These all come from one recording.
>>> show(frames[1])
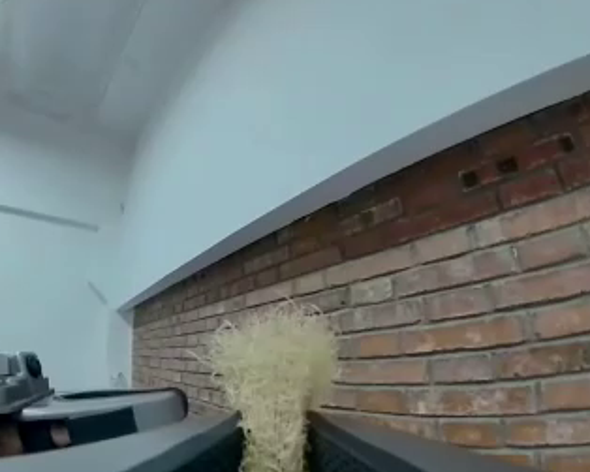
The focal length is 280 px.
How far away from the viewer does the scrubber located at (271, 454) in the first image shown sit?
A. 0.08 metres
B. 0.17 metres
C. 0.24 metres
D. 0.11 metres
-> A
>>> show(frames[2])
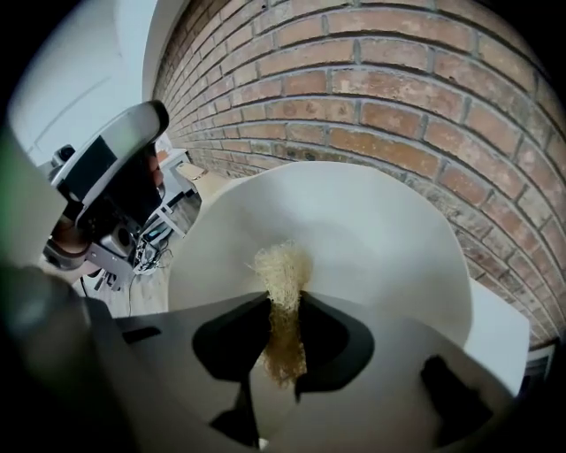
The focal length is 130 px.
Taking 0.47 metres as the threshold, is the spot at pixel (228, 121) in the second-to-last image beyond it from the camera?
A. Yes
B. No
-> A
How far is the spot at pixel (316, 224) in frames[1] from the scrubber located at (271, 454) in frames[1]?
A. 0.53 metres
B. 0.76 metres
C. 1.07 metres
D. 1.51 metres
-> B
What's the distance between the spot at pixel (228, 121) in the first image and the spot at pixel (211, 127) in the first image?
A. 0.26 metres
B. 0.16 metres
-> B
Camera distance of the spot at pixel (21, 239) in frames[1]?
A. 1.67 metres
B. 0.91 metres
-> A
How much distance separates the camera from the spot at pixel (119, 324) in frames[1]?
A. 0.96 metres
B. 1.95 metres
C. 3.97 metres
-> B
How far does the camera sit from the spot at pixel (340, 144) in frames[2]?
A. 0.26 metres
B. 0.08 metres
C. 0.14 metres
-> A
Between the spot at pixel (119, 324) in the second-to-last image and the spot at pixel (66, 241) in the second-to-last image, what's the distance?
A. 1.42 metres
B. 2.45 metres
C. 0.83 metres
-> C
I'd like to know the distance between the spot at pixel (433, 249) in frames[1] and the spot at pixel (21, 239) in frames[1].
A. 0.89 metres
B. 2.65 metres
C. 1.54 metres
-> B
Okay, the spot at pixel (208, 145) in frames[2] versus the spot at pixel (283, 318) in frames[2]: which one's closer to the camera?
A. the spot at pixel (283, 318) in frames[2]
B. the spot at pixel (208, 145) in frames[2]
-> A
